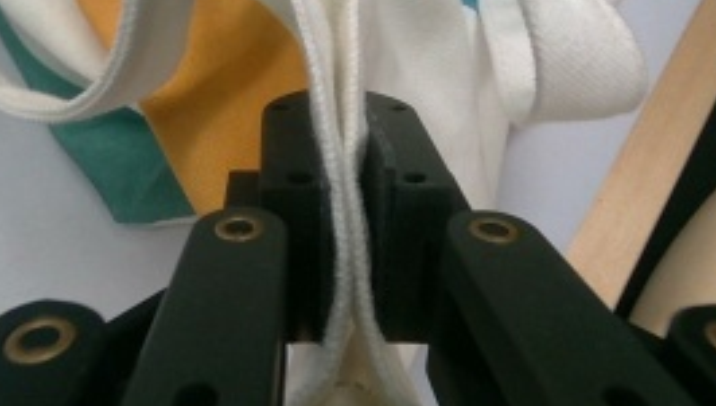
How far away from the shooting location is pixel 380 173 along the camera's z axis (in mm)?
89

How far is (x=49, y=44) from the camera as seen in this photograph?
0.545 ft

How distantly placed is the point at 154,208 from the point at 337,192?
10.5 centimetres

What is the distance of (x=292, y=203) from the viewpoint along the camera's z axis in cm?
8.4

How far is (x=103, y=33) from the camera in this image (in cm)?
16.6

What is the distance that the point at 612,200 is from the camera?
244 millimetres

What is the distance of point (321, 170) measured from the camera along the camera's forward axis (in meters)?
0.090

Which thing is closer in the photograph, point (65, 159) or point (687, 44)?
point (65, 159)

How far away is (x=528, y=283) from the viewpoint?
0.227ft

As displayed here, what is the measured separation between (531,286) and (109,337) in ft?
0.155

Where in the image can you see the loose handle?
(561, 22)

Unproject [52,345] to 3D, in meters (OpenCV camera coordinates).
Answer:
(-0.032, 0.015, 0.059)

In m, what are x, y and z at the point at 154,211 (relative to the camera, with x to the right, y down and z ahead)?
(-0.064, 0.003, 0.179)

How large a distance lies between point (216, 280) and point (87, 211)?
0.135 metres

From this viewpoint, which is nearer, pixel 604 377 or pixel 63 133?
pixel 604 377

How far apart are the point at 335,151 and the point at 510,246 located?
3.2cm

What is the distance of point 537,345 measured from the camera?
0.060 m

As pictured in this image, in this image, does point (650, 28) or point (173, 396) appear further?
point (650, 28)
